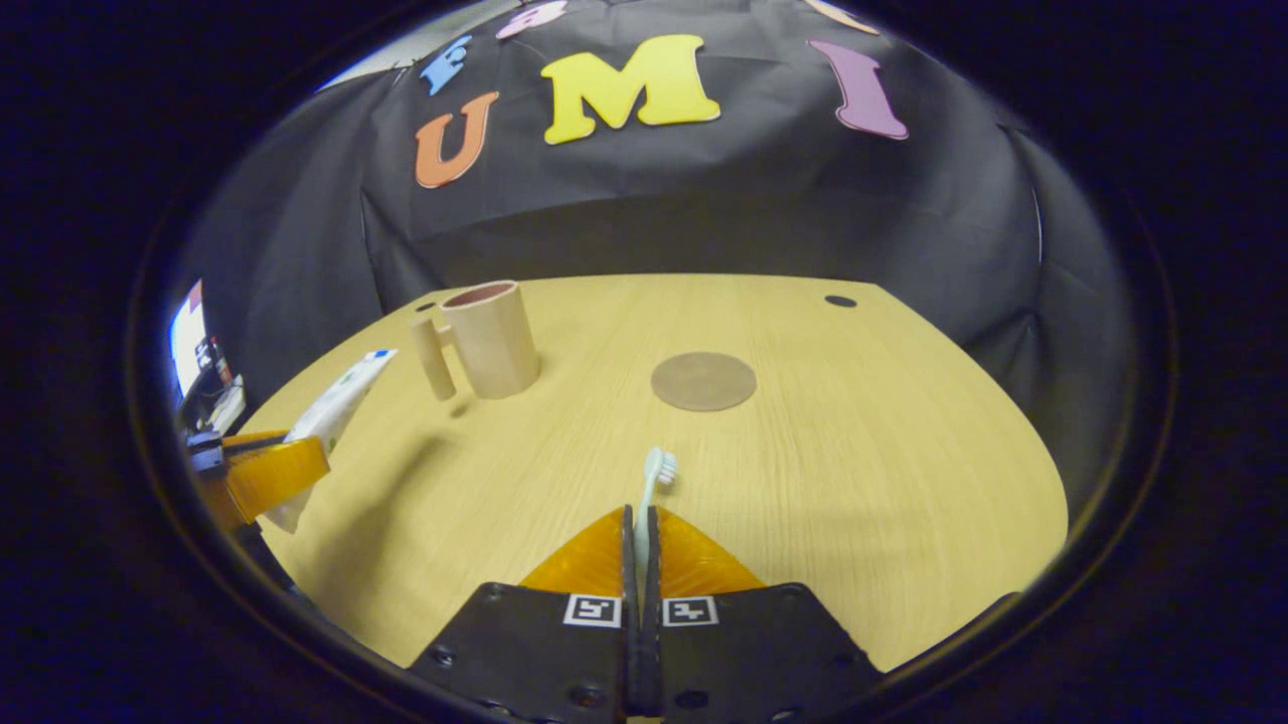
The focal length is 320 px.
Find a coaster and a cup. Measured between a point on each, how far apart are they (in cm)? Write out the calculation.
Coaster: pixel (704, 380), depth: about 27.9 cm
Cup: pixel (489, 333), depth: about 24.5 cm
Offset across the image: about 18.8 cm
Depth offset = 27.9 - 24.5 = 3.4 cm
Total distance = sqrt(offset across the image^2 + depth offset^2) = sqrt(18.8^2 + 3.4^2) = 19.1 cm
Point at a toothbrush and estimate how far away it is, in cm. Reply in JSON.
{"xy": [659, 464], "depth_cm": 17.6}
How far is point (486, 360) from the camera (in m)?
0.25
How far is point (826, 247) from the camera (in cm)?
50.3
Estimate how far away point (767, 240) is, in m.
0.53
